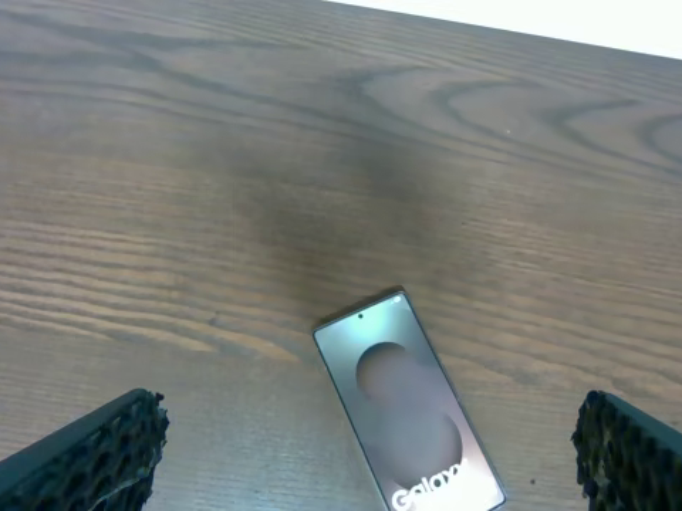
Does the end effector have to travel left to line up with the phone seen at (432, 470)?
Nope
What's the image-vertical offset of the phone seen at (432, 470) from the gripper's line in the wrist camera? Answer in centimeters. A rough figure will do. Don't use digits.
Twenty centimetres down
